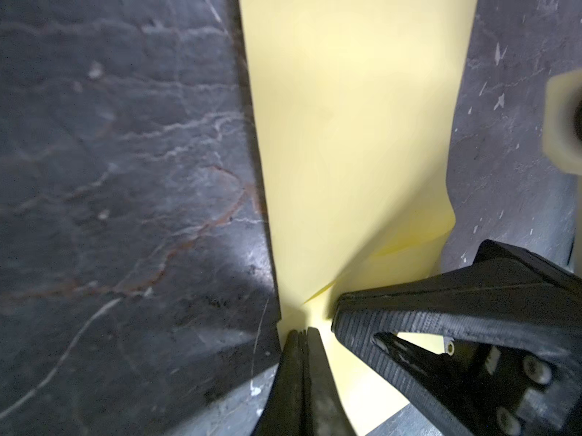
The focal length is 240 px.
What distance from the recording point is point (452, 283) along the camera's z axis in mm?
92

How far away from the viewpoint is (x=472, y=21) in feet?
0.316

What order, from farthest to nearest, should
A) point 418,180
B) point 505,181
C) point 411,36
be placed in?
point 505,181
point 418,180
point 411,36

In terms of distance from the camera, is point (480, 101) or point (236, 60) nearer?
point (236, 60)

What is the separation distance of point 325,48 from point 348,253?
68 mm

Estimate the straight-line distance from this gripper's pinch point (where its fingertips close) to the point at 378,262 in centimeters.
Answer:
4.7

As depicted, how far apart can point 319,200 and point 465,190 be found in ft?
0.333

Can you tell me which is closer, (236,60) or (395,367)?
(236,60)

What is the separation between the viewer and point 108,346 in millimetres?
66

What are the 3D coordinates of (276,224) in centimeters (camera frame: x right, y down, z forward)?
(-0.4, 0.2, 7.9)

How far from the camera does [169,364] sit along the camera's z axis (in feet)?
0.248

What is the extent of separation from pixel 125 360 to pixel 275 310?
44mm

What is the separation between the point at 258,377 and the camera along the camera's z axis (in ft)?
0.311

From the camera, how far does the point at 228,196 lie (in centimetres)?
6.9

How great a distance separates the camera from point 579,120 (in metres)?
0.070

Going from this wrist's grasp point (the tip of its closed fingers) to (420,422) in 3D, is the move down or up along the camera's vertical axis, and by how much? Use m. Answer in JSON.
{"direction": "down", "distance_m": 0.108}

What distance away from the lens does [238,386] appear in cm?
9.1

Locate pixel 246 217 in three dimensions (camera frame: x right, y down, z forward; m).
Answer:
(-0.013, 0.000, 0.074)

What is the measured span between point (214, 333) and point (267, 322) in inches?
0.71

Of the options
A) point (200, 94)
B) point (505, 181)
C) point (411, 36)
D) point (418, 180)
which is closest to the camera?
point (200, 94)

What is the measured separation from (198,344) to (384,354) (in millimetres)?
67

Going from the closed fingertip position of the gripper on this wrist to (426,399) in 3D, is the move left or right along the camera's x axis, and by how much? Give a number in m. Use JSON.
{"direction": "right", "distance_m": 0.046}

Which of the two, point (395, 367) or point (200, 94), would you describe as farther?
point (395, 367)

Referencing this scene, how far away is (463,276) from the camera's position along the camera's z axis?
0.094 metres

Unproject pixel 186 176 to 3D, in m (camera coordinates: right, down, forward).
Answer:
(-0.026, -0.010, 0.063)

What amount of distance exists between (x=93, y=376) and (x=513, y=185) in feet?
0.786

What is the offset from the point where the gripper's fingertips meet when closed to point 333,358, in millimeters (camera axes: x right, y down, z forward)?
(15, 13, 18)
